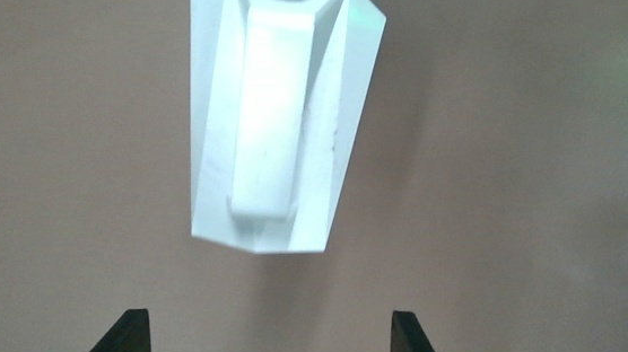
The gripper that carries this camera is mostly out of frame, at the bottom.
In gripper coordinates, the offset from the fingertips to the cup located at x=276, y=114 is 0.3 centimetres right, 8.4 centimetres up and 0.4 centimetres forward.
